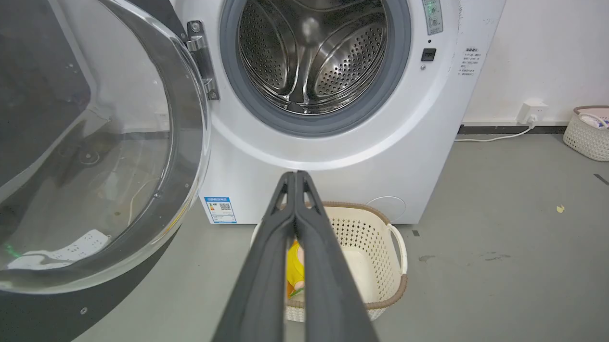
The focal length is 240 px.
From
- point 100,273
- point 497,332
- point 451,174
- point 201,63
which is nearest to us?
point 100,273

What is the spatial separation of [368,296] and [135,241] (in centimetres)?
48.9

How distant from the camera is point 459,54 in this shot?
393mm

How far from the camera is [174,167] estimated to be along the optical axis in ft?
1.053

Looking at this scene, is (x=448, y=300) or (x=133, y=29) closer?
(x=133, y=29)

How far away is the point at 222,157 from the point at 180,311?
0.377m

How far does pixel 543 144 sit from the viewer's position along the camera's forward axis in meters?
1.016

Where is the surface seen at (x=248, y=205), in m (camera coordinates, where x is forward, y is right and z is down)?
(0.641, -0.156, 0.094)

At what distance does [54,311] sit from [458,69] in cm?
67.4

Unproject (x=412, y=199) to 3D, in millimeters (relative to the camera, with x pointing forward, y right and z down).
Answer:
(617, 279, 74)

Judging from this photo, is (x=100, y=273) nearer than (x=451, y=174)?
Yes

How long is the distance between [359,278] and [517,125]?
1.082 m

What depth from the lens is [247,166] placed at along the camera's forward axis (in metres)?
0.556

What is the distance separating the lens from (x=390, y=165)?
547 millimetres

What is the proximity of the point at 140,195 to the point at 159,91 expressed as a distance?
0.134 m

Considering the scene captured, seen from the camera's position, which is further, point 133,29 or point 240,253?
point 240,253

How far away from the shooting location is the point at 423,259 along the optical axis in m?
0.631

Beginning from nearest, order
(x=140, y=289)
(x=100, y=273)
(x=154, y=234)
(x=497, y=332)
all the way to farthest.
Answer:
(x=100, y=273) → (x=154, y=234) → (x=497, y=332) → (x=140, y=289)

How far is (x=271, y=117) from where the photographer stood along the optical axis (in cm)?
50.1

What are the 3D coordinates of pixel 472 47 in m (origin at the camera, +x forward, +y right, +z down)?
(0.385, 0.283, -0.210)

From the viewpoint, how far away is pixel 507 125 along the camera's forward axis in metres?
1.060

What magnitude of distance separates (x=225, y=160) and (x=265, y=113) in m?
0.152

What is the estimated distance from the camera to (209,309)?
0.546m
